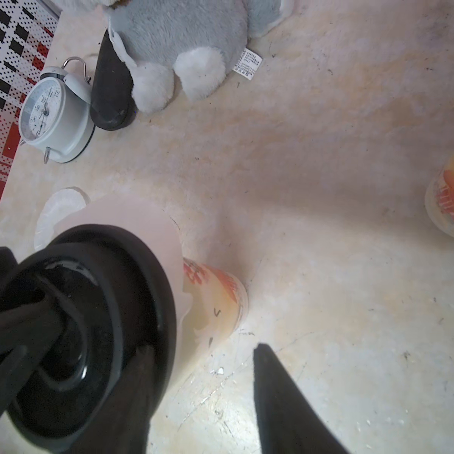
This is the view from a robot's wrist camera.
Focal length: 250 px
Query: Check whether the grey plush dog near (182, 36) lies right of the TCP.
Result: no
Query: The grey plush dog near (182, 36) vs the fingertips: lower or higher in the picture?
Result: higher
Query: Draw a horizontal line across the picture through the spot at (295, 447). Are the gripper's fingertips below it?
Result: no
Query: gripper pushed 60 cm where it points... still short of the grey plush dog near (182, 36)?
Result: no
